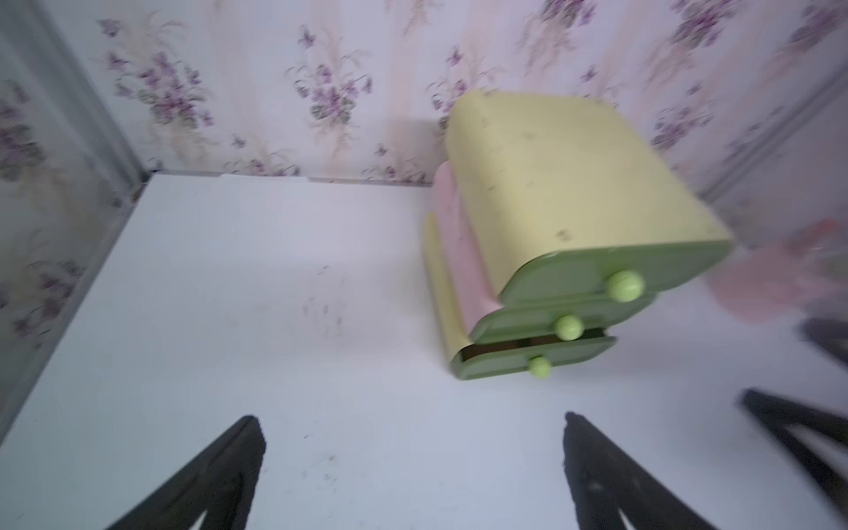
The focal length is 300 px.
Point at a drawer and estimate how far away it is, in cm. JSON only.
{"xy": [501, 357], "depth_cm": 32.8}
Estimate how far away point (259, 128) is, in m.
0.466
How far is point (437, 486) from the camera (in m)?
0.302
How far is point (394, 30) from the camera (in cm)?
39.4
